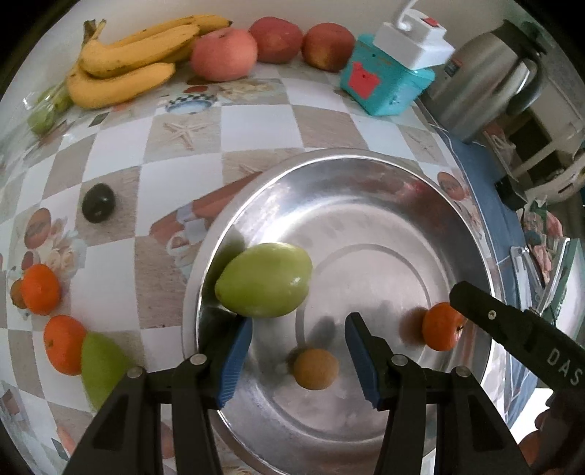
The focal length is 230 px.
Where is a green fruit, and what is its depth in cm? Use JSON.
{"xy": [265, 282], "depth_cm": 9.4}
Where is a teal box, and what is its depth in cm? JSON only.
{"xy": [384, 88], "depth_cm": 17.2}
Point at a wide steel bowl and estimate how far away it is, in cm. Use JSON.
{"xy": [388, 246], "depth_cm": 16.4}
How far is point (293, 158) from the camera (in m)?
0.128
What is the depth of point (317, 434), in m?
0.114
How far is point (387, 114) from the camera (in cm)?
21.7
